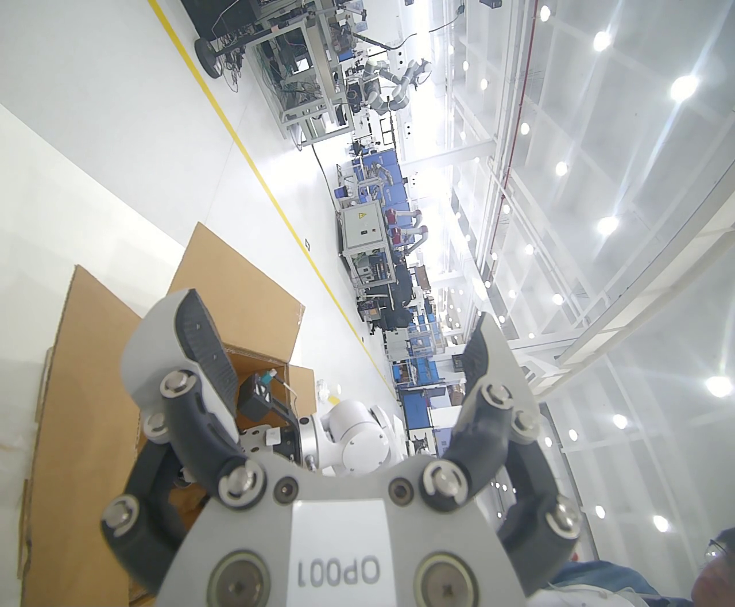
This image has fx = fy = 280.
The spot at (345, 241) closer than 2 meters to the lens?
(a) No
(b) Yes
(a)
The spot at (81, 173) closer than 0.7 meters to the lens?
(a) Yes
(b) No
(a)
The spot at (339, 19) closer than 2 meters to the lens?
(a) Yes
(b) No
(b)
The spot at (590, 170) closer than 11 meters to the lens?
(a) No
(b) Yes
(b)
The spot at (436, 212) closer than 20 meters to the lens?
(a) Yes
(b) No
(a)
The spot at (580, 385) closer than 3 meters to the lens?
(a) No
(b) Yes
(a)
